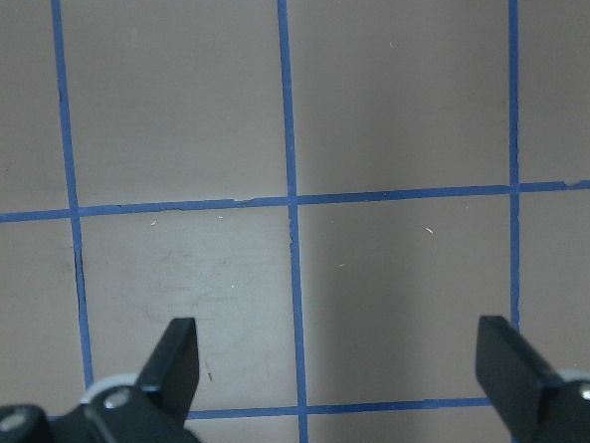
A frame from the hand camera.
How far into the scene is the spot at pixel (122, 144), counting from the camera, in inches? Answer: About 19.7 in.
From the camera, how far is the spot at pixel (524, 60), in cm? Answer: About 49.1 cm.
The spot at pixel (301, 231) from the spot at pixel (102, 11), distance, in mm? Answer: About 318 mm.
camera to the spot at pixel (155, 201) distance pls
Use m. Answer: About 0.505 m.
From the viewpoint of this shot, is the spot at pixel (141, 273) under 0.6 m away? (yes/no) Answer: Yes.
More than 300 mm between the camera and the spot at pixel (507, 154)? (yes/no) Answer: Yes.
